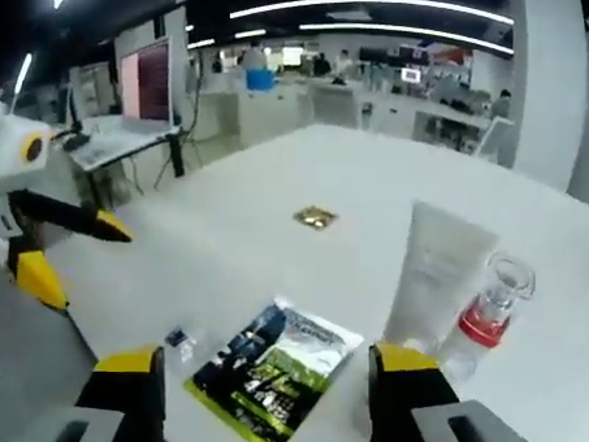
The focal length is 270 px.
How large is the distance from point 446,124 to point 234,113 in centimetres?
274.9

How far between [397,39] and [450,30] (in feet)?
3.536

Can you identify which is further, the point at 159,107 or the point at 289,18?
the point at 289,18

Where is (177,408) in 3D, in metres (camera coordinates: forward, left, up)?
(0.203, 0.109, -0.183)

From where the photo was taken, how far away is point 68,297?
0.309 metres

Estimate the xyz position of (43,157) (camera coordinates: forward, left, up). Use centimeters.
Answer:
(18.0, 24.2, 6.5)

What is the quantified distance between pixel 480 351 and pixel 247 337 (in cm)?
23.4

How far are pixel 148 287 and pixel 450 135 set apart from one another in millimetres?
3559

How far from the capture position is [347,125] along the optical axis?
2.002 meters

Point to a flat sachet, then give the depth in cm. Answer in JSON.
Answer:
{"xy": [269, 371], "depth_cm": 24.7}

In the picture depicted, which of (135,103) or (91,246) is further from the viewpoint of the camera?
(135,103)

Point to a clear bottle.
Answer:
[483, 311]

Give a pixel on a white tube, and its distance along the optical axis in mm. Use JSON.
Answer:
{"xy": [436, 277], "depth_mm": 159}

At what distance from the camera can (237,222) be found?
497 millimetres

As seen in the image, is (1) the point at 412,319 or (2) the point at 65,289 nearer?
(1) the point at 412,319

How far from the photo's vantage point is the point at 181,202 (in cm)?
57.0

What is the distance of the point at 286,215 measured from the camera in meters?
0.518

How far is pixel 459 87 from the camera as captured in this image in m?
3.644

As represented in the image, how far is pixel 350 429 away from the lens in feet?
0.635

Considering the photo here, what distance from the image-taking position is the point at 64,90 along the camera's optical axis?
0.931 metres
